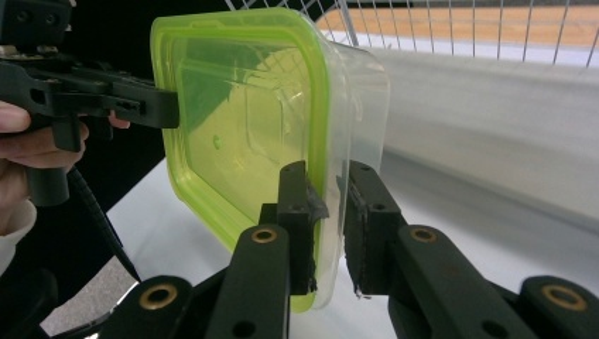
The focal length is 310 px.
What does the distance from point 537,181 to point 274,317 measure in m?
0.279

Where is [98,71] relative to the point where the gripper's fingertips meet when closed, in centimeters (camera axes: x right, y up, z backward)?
(-15.1, 7.6, -10.3)

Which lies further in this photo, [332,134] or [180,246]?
[180,246]

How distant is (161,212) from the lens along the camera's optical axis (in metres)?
0.450

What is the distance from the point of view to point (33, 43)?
8.23 inches

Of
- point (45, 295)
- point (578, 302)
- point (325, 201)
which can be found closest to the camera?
point (578, 302)

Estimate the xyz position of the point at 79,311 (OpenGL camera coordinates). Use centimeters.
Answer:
(-98.5, -64.1, -137.0)

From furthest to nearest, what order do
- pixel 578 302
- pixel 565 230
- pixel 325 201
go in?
pixel 565 230 → pixel 325 201 → pixel 578 302

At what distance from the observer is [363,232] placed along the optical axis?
7.7 cm

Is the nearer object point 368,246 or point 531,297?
point 531,297

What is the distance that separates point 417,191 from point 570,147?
0.125m

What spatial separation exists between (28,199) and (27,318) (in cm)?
20.3

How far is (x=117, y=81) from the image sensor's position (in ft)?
0.650

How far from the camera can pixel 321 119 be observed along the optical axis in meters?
0.093

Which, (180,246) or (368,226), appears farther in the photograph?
(180,246)

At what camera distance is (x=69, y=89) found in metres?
0.179

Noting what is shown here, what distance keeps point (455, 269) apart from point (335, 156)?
47 mm

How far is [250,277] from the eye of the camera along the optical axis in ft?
0.182

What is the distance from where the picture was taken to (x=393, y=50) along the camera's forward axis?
43.1cm

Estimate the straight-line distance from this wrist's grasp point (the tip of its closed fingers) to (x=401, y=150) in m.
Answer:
0.233

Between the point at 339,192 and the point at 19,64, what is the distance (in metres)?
0.220

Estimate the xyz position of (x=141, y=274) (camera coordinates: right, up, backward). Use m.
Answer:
(-0.202, -0.136, -0.393)

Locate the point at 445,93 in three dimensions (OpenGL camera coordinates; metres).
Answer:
(0.164, 0.084, -0.343)

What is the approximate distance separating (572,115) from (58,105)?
15.13 inches

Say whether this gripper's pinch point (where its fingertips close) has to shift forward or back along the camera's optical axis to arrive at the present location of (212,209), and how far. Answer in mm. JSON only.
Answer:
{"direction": "forward", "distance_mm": 113}

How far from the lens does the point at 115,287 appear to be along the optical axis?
1.375 metres

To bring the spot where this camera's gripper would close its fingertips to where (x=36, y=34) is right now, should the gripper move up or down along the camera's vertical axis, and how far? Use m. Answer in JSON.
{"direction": "up", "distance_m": 0.098}
